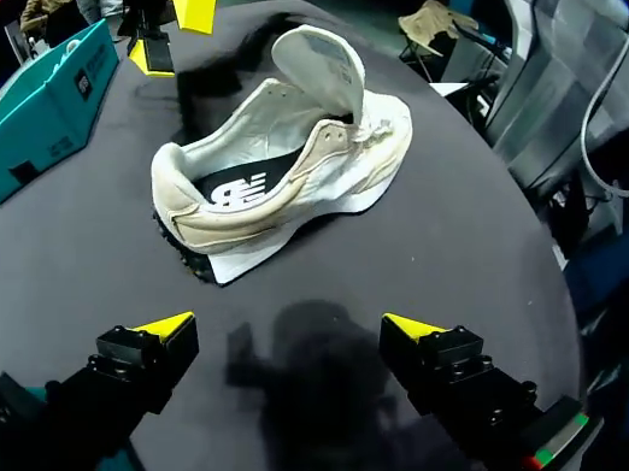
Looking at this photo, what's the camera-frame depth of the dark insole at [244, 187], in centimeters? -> 20.3 centimeters
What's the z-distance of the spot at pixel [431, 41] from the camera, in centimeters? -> 149.2 centimeters
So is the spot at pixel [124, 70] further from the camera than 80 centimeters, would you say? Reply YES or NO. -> NO
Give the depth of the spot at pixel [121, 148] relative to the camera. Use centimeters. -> 27.1 centimeters
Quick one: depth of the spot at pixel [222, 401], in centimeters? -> 17.3 centimeters
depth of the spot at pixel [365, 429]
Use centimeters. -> 17.3 centimeters
